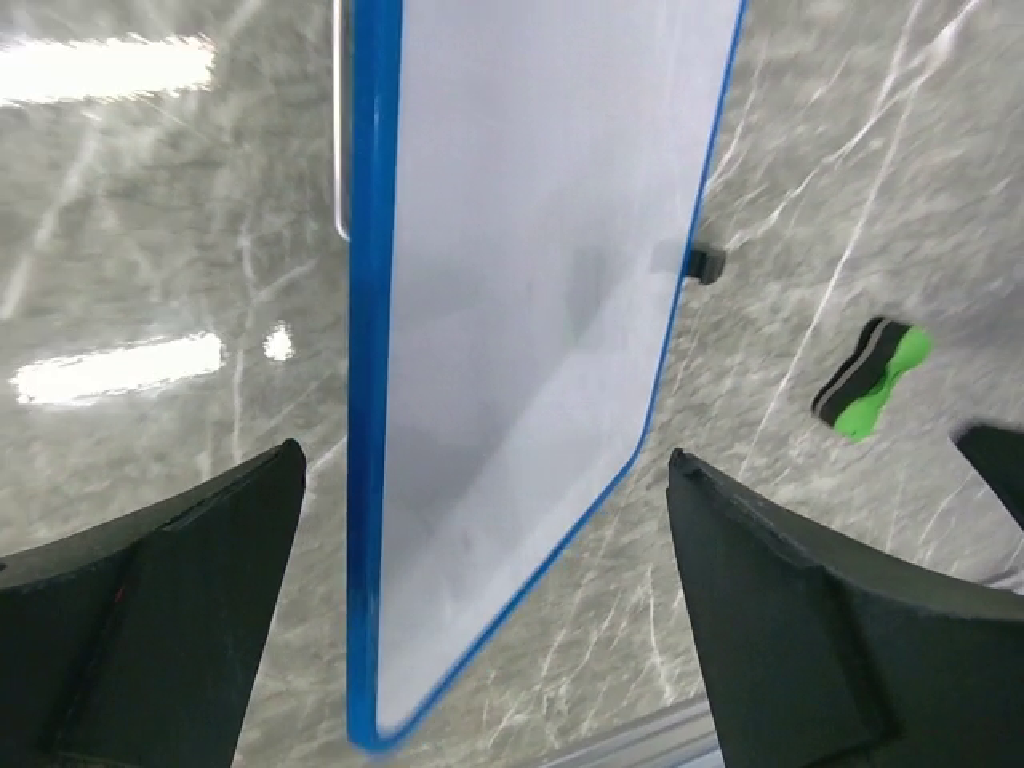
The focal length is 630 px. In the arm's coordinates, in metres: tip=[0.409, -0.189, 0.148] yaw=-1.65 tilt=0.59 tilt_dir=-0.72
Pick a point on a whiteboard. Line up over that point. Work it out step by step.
Whiteboard: at (532, 135)
Spot straight below the gripper: (474, 447)
Gap right in the picture: about 0.019 m
Gap up in the picture: about 0.072 m
Picture right, in the arm's axes = (cos(yaw), sin(yaw)) = (cos(-1.65), sin(-1.65)) = (-0.079, -0.997)
Picture up, in the arm's axes = (-sin(yaw), cos(yaw)) = (0.997, -0.079)
Move = gap right * picture right + gap up * picture up = 0.019 * (-0.079, -0.997) + 0.072 * (0.997, -0.079) = (0.070, -0.025) m
Target = tip + move = (0.409, -0.189) + (0.070, -0.025) = (0.479, -0.214) m
Length of the move = sqrt(0.070^2 + (-0.025)^2) = 0.074 m
Lined up before the move (within 0.02 m)? 0.074 >= 0.02, so no
